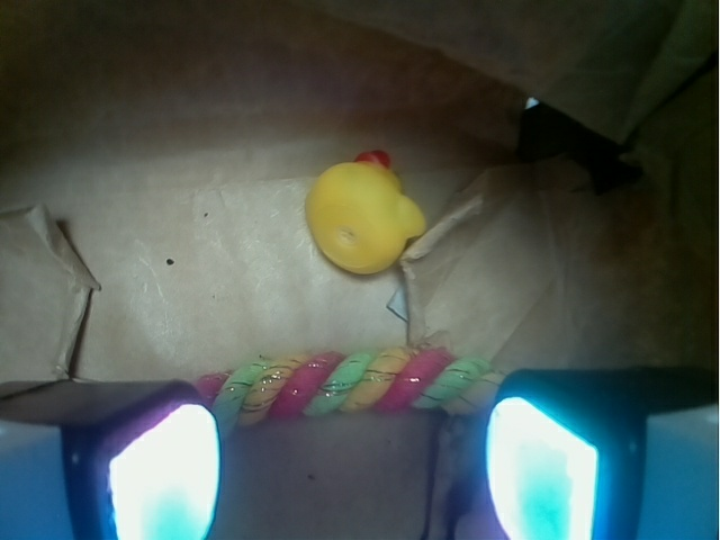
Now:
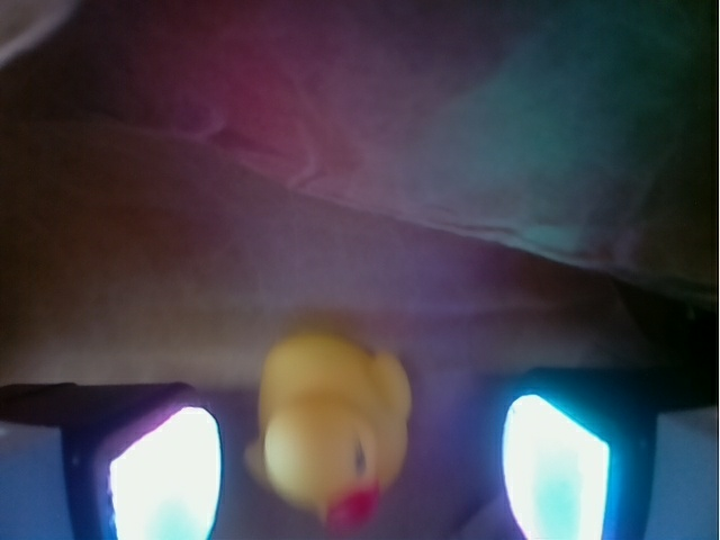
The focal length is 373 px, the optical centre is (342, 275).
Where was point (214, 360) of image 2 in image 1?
[202, 162]
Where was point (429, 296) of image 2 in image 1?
[350, 106]
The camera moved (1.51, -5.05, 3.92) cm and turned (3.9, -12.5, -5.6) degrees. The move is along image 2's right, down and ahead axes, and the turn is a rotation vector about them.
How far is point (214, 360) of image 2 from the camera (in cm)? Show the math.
In image 1: (202, 162)
Lens distortion: small
With the camera's turn undone = (202, 162) rotated by (-3.9, 12.5, 5.6) degrees = (300, 186)
Parallax in y = 186 - 360 = -174 px
Pixels from centre = 186 - 275 = -89 px
Depth = (focal length × move down - pixels from centre × move ahead) / parallax = (373 × (-5.05) - (-89) × 3.92) / (-174) = (-1883.65 - (-348.88)) / (-174) = -1534.77 / (-174) = 8.8 cm
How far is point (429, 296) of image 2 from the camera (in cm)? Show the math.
In image 1: (350, 106)
Lens distortion: small
With the camera's turn undone = (350, 106) rotated by (-3.9, 12.5, 5.6) degrees = (447, 136)
Parallax in y = 136 - 296 = -160 px
Pixels from centre = 136 - 275 = -139 px
Depth = (focal length × move down - pixels from centre × move ahead) / parallax = (373 × (-5.05) - (-139) × 3.92) / (-160) = (-1883.65 - (-544.88)) / (-160) = -1338.77 / (-160) = 8.4 cm
